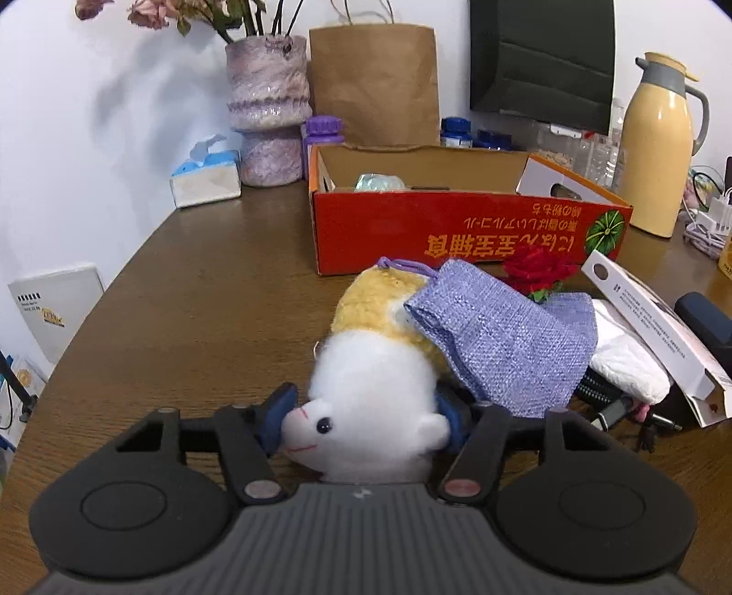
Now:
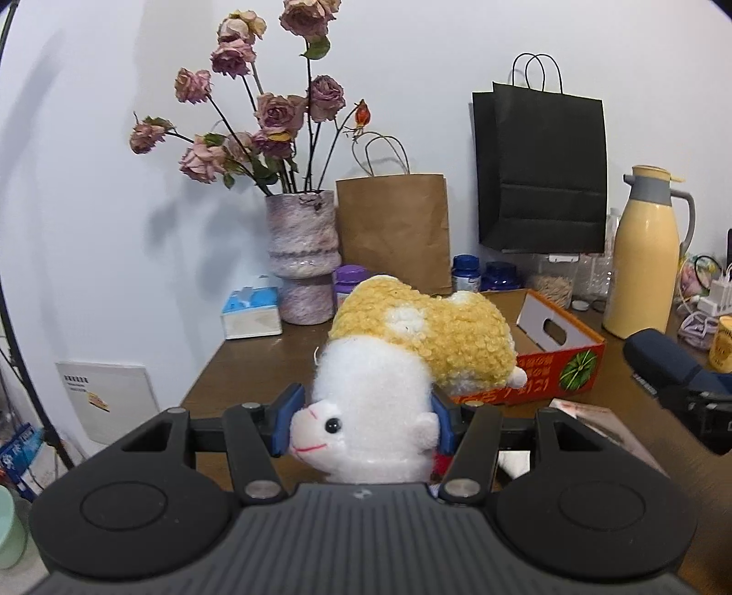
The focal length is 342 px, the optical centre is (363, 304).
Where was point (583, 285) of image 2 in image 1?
[581, 170]
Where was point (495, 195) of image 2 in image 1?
[493, 54]
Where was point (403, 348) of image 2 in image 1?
moved
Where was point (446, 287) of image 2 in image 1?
[435, 146]
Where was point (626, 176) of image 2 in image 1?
[638, 60]
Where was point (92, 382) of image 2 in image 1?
[44, 296]
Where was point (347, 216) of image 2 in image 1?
[321, 65]
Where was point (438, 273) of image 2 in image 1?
[426, 130]
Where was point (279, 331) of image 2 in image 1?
[238, 192]
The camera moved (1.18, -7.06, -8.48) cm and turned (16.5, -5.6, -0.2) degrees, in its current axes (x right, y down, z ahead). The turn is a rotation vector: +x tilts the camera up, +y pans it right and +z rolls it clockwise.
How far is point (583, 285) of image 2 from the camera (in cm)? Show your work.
Same point in image 1: (581, 170)
Lens distortion: too large to triangulate
Depth by eye ≈ 71.3 cm
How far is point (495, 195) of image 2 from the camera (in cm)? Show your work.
Same point in image 1: (493, 54)
Lens distortion: too large to triangulate
Depth by eye ≈ 56.4 cm
